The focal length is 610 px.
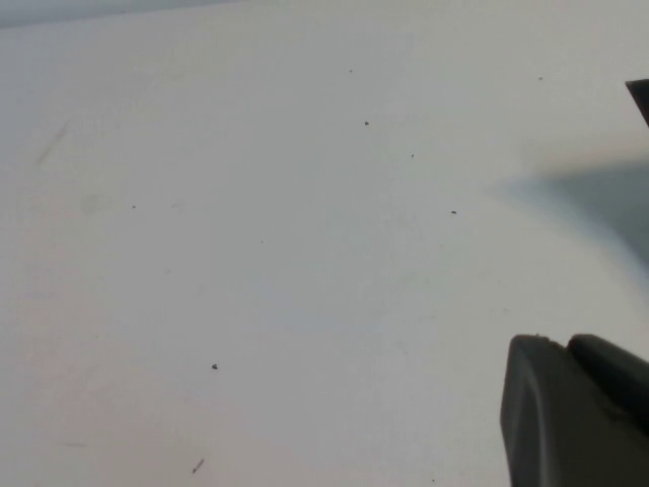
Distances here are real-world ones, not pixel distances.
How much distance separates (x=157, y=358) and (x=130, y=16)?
1.414 feet

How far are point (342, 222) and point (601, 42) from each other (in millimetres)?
311

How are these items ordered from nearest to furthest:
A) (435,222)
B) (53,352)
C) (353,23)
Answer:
(53,352)
(435,222)
(353,23)

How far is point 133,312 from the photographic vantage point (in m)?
0.300

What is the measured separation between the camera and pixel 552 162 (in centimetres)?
38.3

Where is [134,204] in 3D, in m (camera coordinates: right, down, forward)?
(-0.111, -0.031, 0.366)

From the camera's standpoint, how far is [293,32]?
0.546 metres

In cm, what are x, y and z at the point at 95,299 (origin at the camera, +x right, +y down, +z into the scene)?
(-11.2, 2.1, 30.8)

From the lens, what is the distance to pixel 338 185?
1.227 feet

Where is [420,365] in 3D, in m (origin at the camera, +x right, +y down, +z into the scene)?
(0.043, 0.048, 0.270)

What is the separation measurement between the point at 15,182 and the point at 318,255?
0.672 feet

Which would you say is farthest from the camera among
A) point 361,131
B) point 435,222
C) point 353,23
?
point 353,23

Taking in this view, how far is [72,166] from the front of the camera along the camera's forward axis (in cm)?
39.9

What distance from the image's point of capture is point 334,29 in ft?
1.796

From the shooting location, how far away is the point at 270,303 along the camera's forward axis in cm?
30.1

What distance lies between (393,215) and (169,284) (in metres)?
0.129

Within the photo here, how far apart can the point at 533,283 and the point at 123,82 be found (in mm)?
352

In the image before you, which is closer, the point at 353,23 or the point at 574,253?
the point at 574,253

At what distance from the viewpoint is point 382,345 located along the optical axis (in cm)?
27.9

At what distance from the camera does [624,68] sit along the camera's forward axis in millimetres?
471

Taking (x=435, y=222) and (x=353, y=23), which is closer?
(x=435, y=222)

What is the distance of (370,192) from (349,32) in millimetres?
234

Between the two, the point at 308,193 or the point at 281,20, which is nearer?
the point at 308,193
